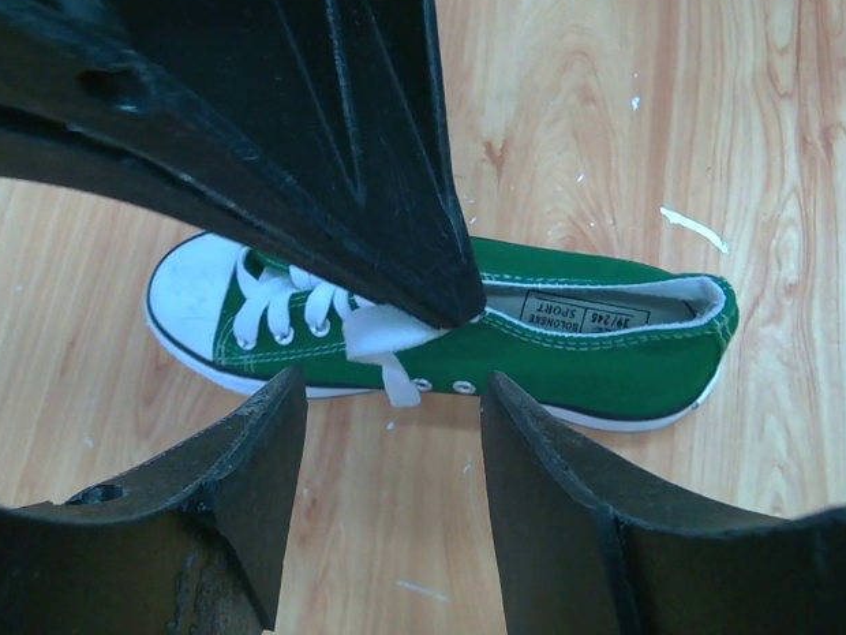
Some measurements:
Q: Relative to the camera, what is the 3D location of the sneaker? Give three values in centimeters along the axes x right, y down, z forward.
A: 6.9, 0.6, 19.9
